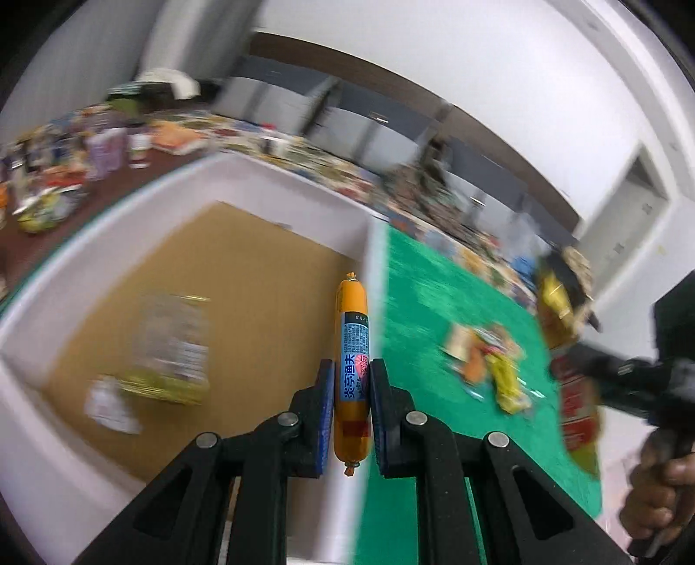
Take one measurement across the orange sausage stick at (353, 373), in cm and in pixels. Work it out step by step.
Physical size ≈ 1.3 cm
Endpoints: (335, 373), (367, 373)
Size in pixels = 367 − 335 = 32 px
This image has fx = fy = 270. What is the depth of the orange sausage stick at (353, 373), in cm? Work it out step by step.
Distance from the camera = focal length × physical size / size in pixels = 270 × 1.3 / 32 = 11.0 cm
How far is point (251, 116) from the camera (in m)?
1.08
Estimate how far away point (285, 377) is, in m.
0.29
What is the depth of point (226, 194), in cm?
43.8
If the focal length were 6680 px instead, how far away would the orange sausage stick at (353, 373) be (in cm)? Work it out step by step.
Distance from the camera = focal length × physical size / size in pixels = 6680 × 1.3 / 32 = 271.4 cm
